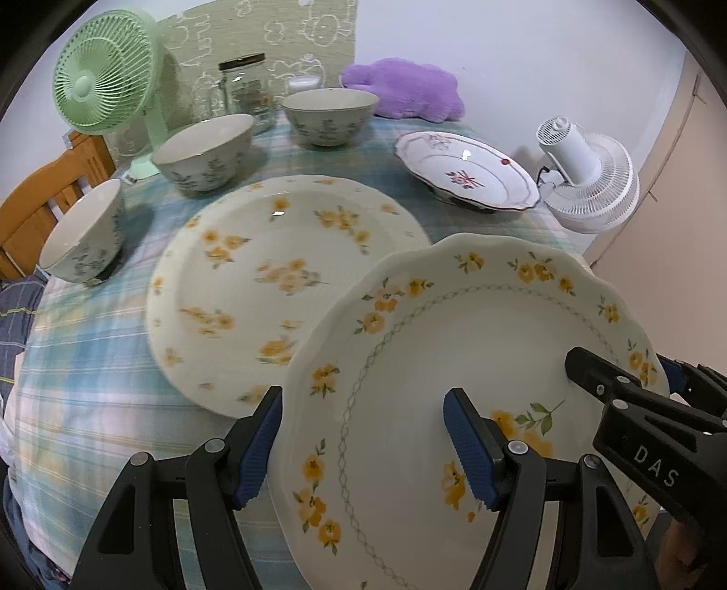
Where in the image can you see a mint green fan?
[107, 75]

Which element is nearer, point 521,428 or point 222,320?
point 521,428

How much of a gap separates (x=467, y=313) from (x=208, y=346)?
5.90 inches

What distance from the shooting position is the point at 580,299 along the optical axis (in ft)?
0.423

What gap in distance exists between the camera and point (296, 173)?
0.287 m

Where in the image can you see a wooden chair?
(43, 200)

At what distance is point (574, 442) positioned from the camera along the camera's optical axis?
0.351 ft

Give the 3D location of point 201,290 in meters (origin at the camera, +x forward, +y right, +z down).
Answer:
(0.180, -0.121, -0.019)

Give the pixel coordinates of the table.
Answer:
[105, 327]

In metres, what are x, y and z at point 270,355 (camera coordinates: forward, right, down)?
(0.161, -0.058, 0.024)

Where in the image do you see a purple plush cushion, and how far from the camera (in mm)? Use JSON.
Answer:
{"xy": [401, 91], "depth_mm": 357}

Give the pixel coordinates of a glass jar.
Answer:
[248,89]

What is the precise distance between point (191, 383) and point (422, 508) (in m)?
0.132

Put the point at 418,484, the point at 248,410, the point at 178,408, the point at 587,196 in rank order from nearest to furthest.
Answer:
the point at 418,484 → the point at 248,410 → the point at 178,408 → the point at 587,196

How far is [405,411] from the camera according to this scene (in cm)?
11.7

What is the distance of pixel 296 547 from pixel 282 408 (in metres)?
0.054

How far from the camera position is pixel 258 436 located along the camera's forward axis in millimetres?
78

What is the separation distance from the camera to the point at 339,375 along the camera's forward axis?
112 millimetres

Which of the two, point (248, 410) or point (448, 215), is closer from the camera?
point (248, 410)

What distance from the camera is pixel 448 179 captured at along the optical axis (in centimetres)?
28.8

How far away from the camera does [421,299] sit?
132 millimetres

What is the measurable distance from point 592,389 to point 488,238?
96 millimetres
